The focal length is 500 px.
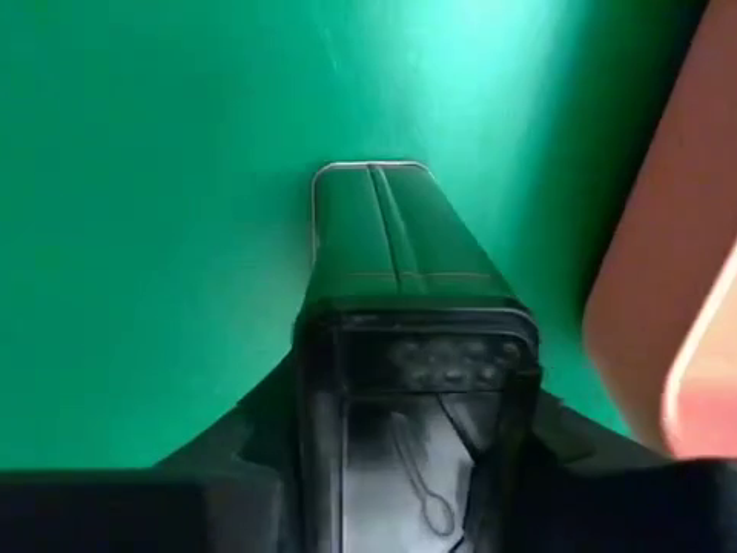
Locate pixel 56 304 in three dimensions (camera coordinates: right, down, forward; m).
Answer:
(-0.094, 0.009, 0.143)

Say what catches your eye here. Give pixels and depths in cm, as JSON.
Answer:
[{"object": "dark green rectangular tin", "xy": [389, 231], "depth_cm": 8.9}]

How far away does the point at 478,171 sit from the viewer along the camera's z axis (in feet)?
0.462

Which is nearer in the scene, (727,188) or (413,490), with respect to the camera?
(413,490)

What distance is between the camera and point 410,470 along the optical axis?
67mm

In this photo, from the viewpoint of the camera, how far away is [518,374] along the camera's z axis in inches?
2.50

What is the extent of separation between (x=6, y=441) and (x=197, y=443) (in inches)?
5.76

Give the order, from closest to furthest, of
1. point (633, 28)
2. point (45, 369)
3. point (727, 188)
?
1. point (727, 188)
2. point (633, 28)
3. point (45, 369)

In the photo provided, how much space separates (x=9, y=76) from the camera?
116mm

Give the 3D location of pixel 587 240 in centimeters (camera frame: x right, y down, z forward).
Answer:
(6.5, -1.1, 15.3)

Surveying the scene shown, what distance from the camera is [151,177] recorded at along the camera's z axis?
0.429ft

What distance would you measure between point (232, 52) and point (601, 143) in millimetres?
101

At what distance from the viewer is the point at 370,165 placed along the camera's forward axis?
0.135 meters

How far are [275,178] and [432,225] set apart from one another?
5.9cm

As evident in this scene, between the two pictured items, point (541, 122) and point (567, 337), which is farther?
point (567, 337)

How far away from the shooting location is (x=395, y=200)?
10.6 centimetres

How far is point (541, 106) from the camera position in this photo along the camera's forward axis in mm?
135

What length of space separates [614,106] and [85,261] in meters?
0.153
